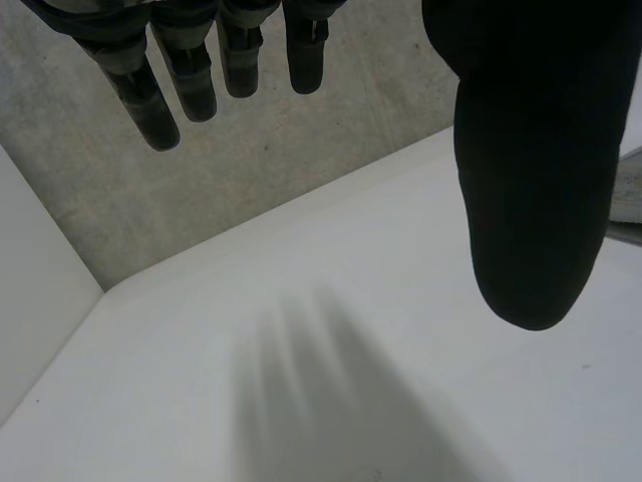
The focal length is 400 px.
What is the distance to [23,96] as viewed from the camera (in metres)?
0.576

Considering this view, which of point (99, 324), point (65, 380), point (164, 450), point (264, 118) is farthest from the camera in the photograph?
point (264, 118)

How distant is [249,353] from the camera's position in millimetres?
303

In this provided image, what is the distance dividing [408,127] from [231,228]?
0.365 meters

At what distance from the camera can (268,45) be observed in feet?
2.039

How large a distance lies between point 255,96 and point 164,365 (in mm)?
457

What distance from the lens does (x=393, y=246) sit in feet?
1.224

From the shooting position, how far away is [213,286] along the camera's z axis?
1.534 ft

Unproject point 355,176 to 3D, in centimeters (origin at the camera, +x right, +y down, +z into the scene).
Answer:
(5.7, -11.5, 66.8)

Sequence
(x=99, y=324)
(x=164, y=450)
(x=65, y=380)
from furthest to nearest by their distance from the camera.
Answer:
(x=99, y=324), (x=65, y=380), (x=164, y=450)

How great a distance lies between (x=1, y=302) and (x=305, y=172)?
460 millimetres

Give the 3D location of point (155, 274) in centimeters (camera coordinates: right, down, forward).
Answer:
(-26.3, 4.8, 62.1)

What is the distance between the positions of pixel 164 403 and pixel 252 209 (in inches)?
17.35

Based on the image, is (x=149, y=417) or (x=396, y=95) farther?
(x=396, y=95)

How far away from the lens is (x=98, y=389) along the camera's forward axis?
13.87 inches

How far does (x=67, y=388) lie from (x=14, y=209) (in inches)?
12.23

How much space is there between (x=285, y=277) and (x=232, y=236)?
0.259 m

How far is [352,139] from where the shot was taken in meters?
0.693

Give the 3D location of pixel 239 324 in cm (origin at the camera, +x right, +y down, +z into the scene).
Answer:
(-7.4, 7.2, 35.3)

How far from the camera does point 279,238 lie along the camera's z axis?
0.535 m

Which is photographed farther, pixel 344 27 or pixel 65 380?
pixel 344 27

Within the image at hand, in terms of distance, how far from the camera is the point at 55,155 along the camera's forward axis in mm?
606

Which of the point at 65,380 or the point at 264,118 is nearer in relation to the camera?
the point at 65,380
